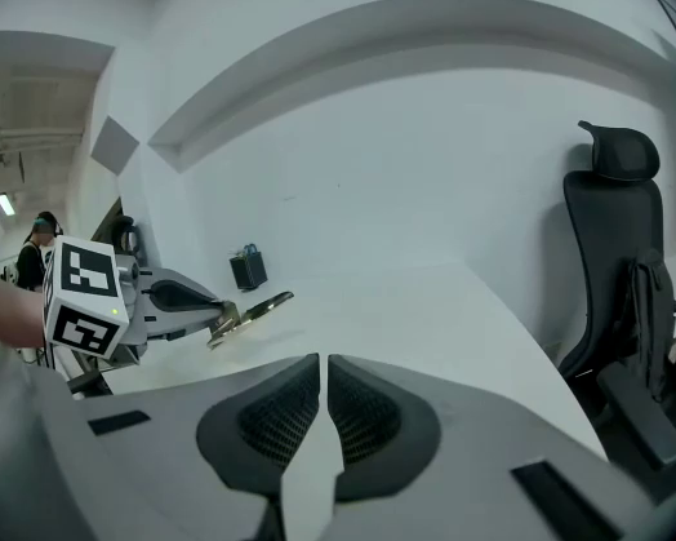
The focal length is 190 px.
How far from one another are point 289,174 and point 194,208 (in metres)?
0.567

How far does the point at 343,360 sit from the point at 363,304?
0.366 m

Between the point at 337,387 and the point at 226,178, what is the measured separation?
2.869 ft

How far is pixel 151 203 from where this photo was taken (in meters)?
0.633

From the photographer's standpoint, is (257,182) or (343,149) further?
(257,182)

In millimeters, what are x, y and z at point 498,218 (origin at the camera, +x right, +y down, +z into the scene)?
(494, -148, 497)

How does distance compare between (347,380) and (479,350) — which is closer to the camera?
(347,380)

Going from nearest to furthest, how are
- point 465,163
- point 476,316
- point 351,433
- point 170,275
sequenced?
point 351,433, point 170,275, point 476,316, point 465,163

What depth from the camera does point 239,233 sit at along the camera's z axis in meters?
0.750

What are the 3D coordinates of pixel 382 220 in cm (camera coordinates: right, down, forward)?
(14.0, -15.6, 59.1)

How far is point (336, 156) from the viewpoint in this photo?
1.847ft

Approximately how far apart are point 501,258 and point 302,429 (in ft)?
2.313

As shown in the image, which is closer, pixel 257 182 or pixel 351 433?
pixel 351 433

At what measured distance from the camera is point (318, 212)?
636 millimetres

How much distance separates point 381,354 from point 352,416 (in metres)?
0.225

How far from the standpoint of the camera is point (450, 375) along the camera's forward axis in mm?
223

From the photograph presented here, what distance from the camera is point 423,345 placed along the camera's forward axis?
0.952 feet

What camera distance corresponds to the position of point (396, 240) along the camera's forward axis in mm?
601

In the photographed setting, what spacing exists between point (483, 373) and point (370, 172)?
1.837 feet

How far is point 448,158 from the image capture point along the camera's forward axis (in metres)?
0.484

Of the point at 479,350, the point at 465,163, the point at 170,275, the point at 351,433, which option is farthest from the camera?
the point at 465,163

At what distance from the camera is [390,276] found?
581 millimetres

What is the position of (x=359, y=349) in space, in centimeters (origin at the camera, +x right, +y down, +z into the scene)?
(3.6, 13.1, 31.5)
